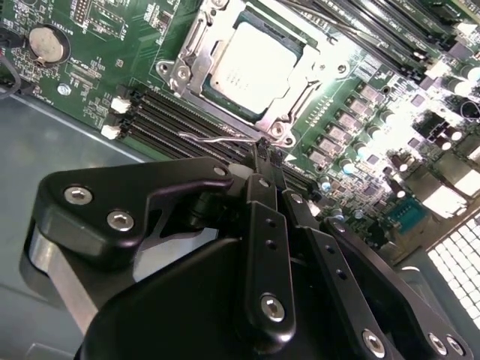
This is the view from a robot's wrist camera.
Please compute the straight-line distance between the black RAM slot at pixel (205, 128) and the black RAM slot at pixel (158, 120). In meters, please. 0.032 m.
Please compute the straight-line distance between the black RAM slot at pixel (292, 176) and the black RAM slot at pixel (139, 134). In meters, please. 0.112 m.
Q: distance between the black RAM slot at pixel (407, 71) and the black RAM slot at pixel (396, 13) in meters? 0.033 m.
